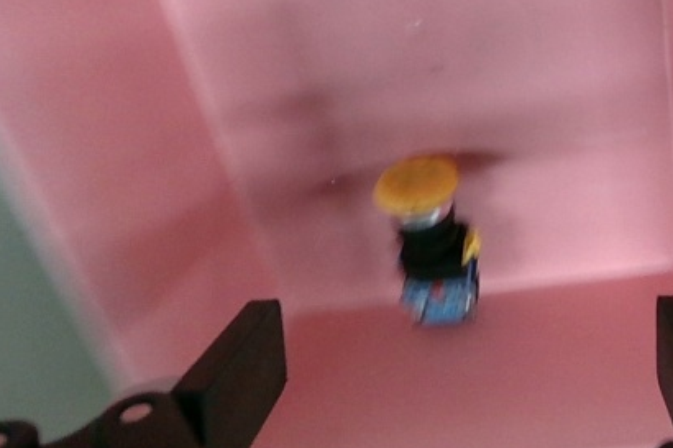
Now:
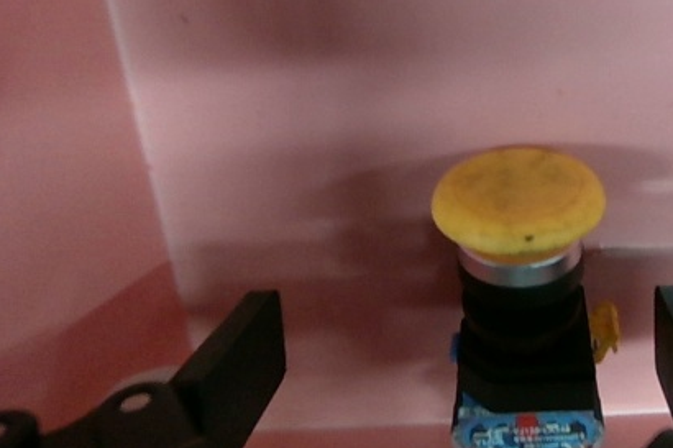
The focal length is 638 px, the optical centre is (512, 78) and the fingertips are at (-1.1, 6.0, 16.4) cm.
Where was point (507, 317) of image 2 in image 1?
[419, 243]
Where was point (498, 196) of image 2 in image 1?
[404, 182]
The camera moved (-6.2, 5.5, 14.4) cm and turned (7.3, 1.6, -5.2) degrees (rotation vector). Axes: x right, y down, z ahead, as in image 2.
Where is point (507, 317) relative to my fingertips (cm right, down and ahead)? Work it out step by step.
In image 1: (419, 243)
Lens distortion: small
Corrected for the turn = (419, 243) rotated by (-7.3, -1.6, 5.2) degrees = (377, 324)
Disparity in x = 377 - 507 = -130 px
Pixels from centre = 377 - 512 = -135 px
Depth = (focal length * move right - pixels from centre * move ahead) / disparity = (638 * (-6.2) - (-135) * 14.4) / (-130) = (-3955.6 - (-1944)) / (-130) = -2011.6 / (-130) = 15.5 cm
Right of the camera = (x - centre x) * depth / focal length = (507 - 512) * 15.5 / 638 = -0.1 cm
Down from the camera = (y - centre y) * depth / focal length = (317 - 78) * 15.5 / 638 = 5.8 cm
From the fingertips = (right, down, depth) - fingertips = (-0.1, 5.8, 15.5) - (-1.1, 6.0, 16.4) = (1.0, -0.2, -0.9) cm
Would the fingertips close on that exact spot? yes
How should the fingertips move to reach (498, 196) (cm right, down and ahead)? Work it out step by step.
In image 1: (404, 182)
Lens distortion: small
Corrected for the turn = (404, 182) rotated by (-7.3, -1.6, 5.2) degrees = (369, 257)
Disparity in x = 369 - 498 = -129 px
Pixels from centre = 369 - 512 = -143 px
Depth = (focal length * move right - pixels from centre * move ahead) / disparity = (638 * (-6.2) - (-143) * 14.4) / (-129) = (-3955.6 - (-2059.2)) / (-129) = -1896.4 / (-129) = 14.7 cm
Right of the camera = (x - centre x) * depth / focal length = (498 - 512) * 14.7 / 638 = -0.3 cm
Down from the camera = (y - centre y) * depth / focal length = (196 - 78) * 14.7 / 638 = 2.7 cm
From the fingertips = (right, down, depth) - fingertips = (-0.3, 2.7, 14.7) - (-1.1, 6.0, 16.4) = (0.8, -3.3, -1.7) cm
Would the fingertips close on that exact spot? no
